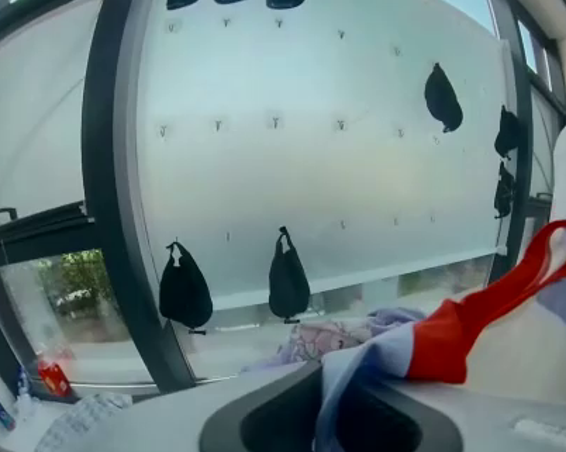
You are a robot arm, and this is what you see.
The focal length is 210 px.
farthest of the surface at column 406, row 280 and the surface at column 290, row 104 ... The surface at column 406, row 280
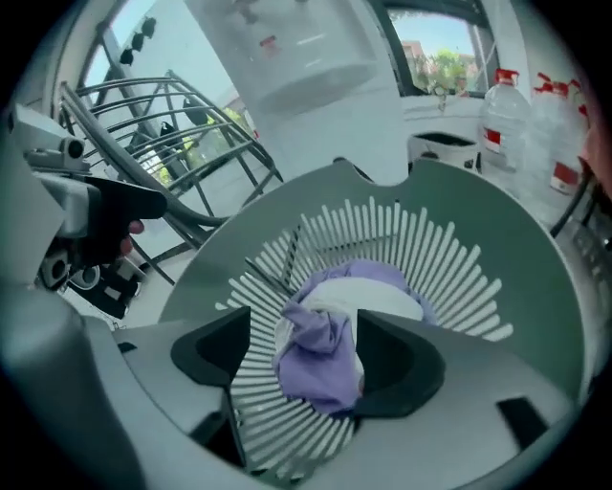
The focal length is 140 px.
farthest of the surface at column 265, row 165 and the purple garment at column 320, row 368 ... The surface at column 265, row 165
